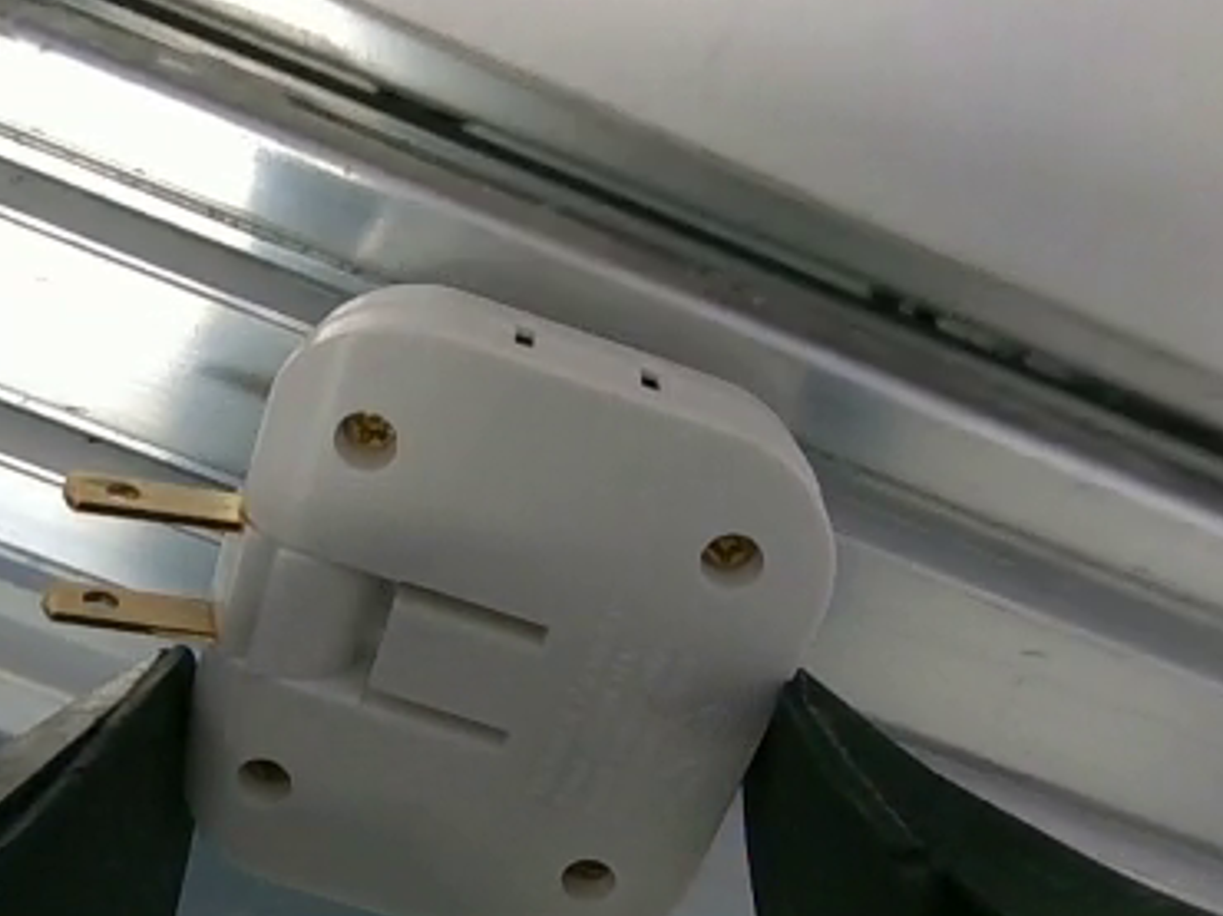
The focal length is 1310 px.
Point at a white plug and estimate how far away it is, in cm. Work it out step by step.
Position in the image: (530, 567)
Edge pixels: (74, 488), (764, 718)
Size in pixels = sqrt((764 - 74)**2 + (718 - 488)**2) = 727 px
Actual size ~ 7.3 cm
Depth = focal length * actual size / size in pixels = 1310 * 7.3 / 727 = 13.2 cm
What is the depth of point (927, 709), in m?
0.160
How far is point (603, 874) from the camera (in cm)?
14.3
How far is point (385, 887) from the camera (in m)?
0.141
